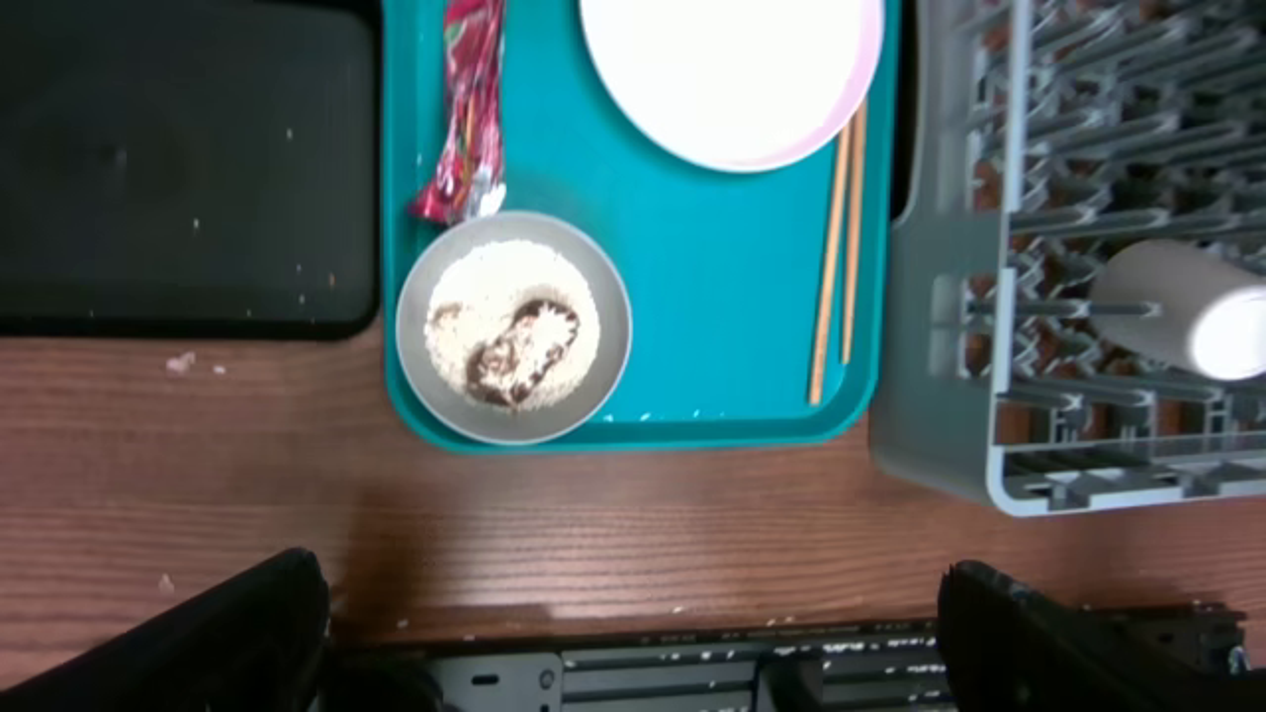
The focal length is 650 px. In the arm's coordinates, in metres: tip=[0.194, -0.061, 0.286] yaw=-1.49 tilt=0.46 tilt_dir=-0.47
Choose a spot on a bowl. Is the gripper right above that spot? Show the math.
Bowl: at (499, 426)
Where the gripper would land: (513, 386)
Offset right in the picture ≈ -0.008 m
Offset up in the picture ≈ -0.020 m
Picture right, in the arm's axes = (cos(yaw), sin(yaw)) = (cos(-1.49), sin(-1.49)) = (0.081, -0.997)
Picture up, in the arm's axes = (-sin(yaw), cos(yaw)) = (0.997, 0.081)
Move = offset right × picture right + offset up × picture up = -0.008 × (0.081, -0.997) + (-0.020) × (0.997, 0.081) = (-0.021, 0.006) m
Target = tip + move = (0.194, -0.061) + (-0.021, 0.006) = (0.173, -0.055) m
Distance to move = √((-0.021)² + 0.006²) = 0.022 m
Lined up (within 0.02 m)? 0.022 ≥ 0.02, so no
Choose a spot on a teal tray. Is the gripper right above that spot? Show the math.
Teal tray: at (709, 236)
Where the gripper would land: (513, 386)
Offset right in the picture ≈ 0.121 m
Offset up in the picture ≈ 0.087 m
Picture right, in the arm's axes = (cos(yaw), sin(yaw)) = (cos(-1.49), sin(-1.49)) = (0.081, -0.997)
Picture up, in the arm's axes = (-sin(yaw), cos(yaw)) = (0.997, 0.081)
Move = offset right × picture right + offset up × picture up = 0.121 × (0.081, -0.997) + 0.087 × (0.997, 0.081) = (0.097, -0.114) m
Target = tip + move = (0.194, -0.061) + (0.097, -0.114) = (0.291, -0.175) m
Distance to move = √(0.097² + (-0.114)²) = 0.150 m
Lined up (within 0.02 m)? 0.150 ≥ 0.02, so no
